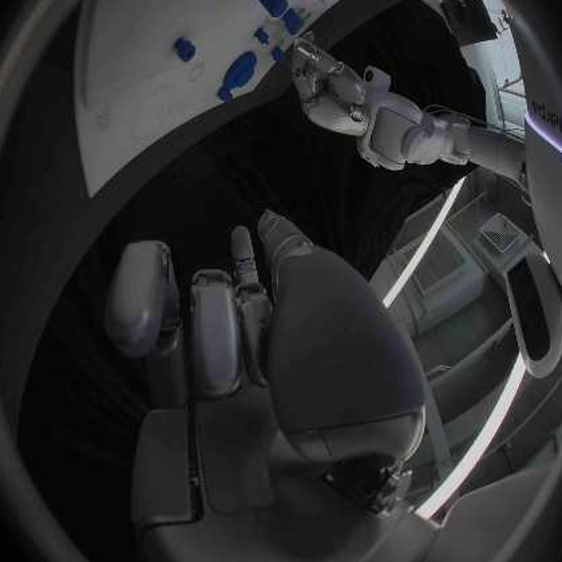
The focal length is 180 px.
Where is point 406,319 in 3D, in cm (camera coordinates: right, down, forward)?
(151.8, 38.3, 185.4)

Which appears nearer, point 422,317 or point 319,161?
point 319,161

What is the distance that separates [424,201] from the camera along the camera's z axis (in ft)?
3.586

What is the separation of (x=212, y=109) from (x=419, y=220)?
9.045ft

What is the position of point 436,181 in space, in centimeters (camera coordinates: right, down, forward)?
(117.1, -59.4, 95.9)

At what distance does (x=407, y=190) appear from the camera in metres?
1.001

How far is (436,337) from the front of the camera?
1.624m

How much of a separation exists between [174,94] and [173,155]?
16.7 cm

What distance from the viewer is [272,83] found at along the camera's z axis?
0.399 meters

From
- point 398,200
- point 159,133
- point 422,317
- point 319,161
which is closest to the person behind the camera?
point 159,133

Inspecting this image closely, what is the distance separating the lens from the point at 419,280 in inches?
72.32

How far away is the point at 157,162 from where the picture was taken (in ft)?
0.798

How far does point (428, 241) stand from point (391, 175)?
35.77 inches

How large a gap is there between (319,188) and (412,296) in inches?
73.71

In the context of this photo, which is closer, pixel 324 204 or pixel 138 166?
pixel 138 166

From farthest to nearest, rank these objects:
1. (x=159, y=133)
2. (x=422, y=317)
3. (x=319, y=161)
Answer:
(x=422, y=317), (x=319, y=161), (x=159, y=133)

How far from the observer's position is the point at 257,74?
0.906 feet

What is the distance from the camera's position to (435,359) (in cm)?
156.0

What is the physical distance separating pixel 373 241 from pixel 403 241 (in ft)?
5.001

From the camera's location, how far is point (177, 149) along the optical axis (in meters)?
0.279

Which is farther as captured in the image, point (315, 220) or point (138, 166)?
point (315, 220)

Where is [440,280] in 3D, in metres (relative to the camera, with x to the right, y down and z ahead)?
(1.955, 0.009, 1.677)

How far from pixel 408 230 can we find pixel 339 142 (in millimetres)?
1990
